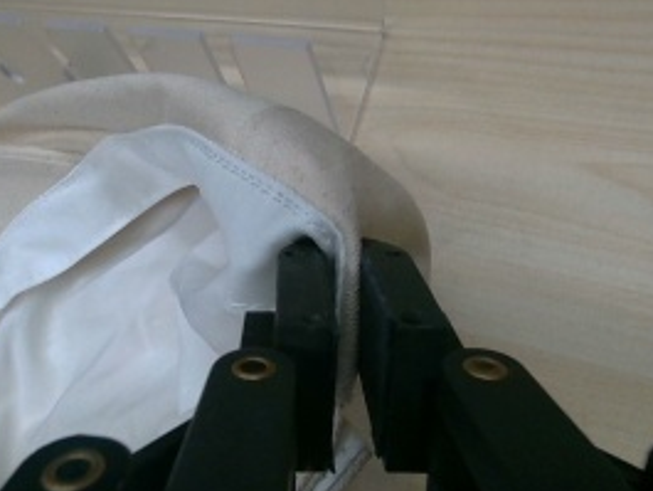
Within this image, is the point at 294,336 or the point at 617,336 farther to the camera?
the point at 617,336

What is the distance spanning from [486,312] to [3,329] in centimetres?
17.8

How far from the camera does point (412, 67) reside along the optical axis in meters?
0.224

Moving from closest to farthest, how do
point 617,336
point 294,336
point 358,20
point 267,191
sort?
point 294,336
point 267,191
point 617,336
point 358,20

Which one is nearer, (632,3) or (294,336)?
(294,336)

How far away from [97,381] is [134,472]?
0.151m

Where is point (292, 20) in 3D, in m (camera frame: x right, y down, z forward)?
(-0.016, -0.103, 0.246)

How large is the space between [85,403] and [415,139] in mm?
160

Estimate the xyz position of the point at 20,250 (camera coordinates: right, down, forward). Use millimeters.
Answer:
(-117, 2, 197)

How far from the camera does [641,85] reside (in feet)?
0.661

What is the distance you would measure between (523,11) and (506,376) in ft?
0.642

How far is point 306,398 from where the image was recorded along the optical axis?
0.079m

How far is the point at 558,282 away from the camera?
0.606 ft

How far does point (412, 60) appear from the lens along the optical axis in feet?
0.740

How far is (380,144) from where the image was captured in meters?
0.216

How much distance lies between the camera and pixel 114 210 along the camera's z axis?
0.199 meters

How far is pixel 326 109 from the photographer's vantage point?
0.696 feet

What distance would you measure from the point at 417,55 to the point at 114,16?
0.164 meters

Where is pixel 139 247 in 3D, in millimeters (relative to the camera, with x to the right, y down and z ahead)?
(-76, 1, 213)

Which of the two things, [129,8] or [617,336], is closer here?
[617,336]

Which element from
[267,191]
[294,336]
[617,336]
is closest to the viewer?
[294,336]

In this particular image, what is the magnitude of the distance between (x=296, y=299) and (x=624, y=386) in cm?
13.4

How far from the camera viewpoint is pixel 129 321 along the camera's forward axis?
8.03 inches
